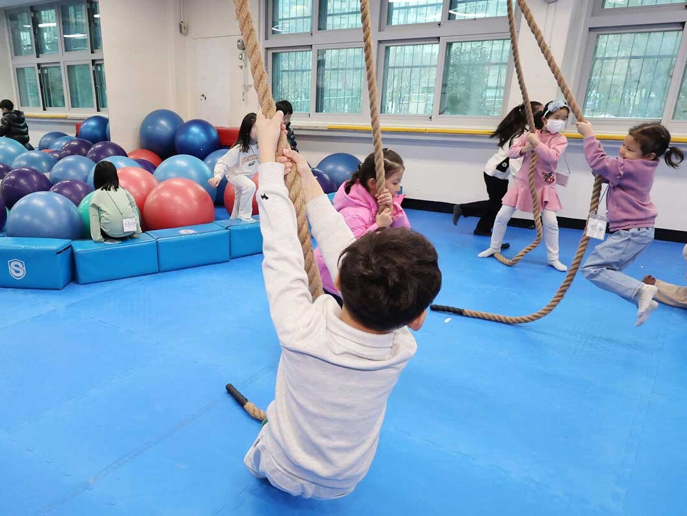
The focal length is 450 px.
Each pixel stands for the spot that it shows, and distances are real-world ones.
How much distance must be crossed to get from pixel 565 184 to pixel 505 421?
2797 millimetres

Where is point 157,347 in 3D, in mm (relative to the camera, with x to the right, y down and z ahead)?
(-969, 467, 2331)

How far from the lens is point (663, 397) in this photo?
6.90 feet

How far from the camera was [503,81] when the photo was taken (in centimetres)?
554

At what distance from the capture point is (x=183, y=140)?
614cm

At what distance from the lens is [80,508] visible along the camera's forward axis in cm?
137

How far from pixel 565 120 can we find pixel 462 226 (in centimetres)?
184

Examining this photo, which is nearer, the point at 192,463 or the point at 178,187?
the point at 192,463

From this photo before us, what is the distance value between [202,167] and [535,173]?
3.37 m

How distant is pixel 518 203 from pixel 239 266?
2.48 m

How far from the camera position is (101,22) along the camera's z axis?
6106 mm

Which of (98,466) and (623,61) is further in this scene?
(623,61)

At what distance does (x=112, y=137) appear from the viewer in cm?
649

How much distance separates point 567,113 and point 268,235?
357 cm

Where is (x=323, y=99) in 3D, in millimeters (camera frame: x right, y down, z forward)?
(-312, -2437, 6890)

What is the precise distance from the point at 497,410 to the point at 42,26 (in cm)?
1106

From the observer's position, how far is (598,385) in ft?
7.14

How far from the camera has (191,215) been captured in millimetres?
3911

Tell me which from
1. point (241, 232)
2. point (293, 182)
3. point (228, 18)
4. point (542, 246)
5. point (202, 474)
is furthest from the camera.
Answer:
point (228, 18)

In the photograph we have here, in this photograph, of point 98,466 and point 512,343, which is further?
point 512,343

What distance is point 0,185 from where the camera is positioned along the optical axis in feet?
13.8

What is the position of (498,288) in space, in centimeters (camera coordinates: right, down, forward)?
(119, 24, 343)

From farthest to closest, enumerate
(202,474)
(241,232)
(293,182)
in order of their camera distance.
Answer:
(241,232) → (202,474) → (293,182)
